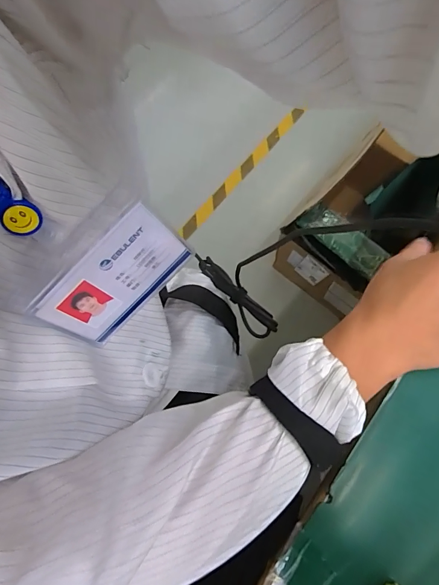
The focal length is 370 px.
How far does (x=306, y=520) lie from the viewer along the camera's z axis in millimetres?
256

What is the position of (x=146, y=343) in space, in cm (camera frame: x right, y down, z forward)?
(-5.8, 4.1, 29.1)

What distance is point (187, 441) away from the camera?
22.6 cm

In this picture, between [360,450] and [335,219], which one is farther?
[335,219]

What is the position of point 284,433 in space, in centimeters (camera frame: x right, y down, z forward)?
(4.1, 9.0, 23.2)

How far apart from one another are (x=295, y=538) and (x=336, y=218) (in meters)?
0.688

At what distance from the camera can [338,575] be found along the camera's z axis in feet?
0.805

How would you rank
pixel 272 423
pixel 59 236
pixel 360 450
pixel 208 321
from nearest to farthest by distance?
pixel 59 236
pixel 272 423
pixel 360 450
pixel 208 321

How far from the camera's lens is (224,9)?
0.282 ft

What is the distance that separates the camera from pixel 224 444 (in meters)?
0.225

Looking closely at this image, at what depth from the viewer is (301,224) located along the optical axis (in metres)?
0.836

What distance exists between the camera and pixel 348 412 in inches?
9.05

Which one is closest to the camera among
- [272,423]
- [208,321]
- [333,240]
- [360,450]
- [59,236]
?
[59,236]

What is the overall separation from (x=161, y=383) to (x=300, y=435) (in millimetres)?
121

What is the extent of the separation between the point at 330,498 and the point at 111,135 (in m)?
0.290

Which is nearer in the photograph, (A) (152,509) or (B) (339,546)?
(A) (152,509)

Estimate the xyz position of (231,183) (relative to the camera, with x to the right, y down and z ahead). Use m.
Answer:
(0.038, -0.354, 1.188)

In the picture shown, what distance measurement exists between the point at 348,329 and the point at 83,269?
0.609 feet

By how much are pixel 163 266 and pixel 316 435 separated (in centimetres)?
15.0

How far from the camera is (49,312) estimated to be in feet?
0.738

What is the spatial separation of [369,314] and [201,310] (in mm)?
215

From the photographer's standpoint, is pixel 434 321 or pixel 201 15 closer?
pixel 201 15

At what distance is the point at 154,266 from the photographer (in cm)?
24.8
